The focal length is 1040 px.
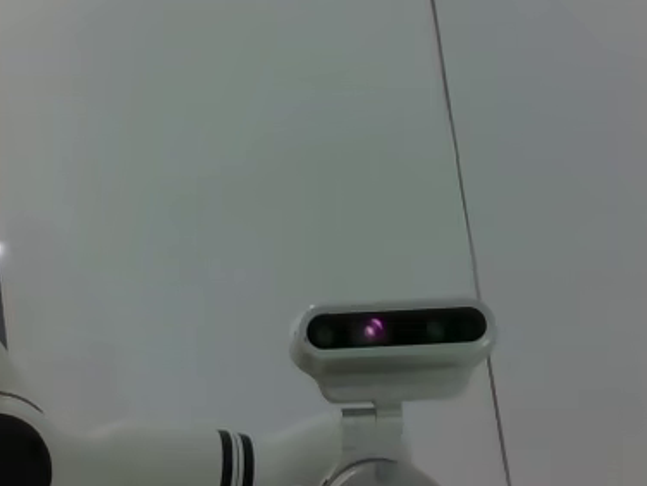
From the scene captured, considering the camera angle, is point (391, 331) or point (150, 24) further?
point (150, 24)

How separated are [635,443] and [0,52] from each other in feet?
1.996

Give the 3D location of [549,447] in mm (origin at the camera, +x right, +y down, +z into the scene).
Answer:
(179, 162, 835)

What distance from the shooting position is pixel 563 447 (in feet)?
2.740

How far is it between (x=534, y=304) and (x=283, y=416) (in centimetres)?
22.1

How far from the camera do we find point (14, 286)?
84.7cm

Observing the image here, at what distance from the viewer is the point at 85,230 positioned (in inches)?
33.60

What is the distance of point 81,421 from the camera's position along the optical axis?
0.835 meters

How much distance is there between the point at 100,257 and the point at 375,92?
0.870 ft

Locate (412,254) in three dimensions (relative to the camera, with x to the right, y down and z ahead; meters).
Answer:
(0.072, 0.009, 0.850)

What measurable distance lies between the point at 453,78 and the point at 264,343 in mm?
268

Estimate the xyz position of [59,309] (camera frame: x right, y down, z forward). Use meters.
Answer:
(-0.216, 0.054, 0.845)

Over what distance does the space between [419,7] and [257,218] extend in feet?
0.725

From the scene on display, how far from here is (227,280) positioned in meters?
0.849

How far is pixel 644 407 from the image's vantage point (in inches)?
32.96

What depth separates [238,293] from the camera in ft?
2.780

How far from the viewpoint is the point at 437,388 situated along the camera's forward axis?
0.525m

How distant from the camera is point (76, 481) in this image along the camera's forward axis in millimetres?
549

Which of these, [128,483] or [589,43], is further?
[589,43]

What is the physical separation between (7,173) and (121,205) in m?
0.099
